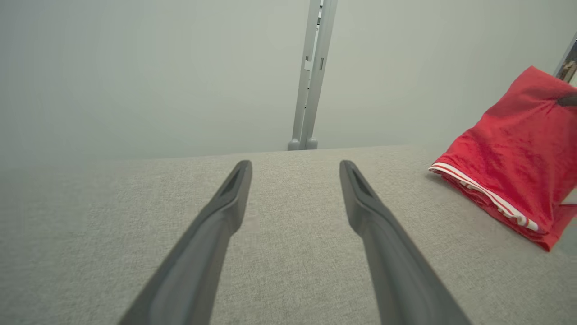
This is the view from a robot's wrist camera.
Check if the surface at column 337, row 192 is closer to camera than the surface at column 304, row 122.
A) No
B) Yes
B) Yes
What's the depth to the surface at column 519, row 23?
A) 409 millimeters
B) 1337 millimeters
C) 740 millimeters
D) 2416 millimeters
C) 740 millimeters
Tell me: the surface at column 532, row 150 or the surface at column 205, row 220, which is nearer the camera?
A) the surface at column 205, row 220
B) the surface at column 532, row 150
A) the surface at column 205, row 220
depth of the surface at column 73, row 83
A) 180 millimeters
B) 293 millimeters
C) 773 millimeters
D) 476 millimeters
D) 476 millimeters
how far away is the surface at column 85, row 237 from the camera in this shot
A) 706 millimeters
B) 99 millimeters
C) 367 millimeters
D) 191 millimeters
D) 191 millimeters
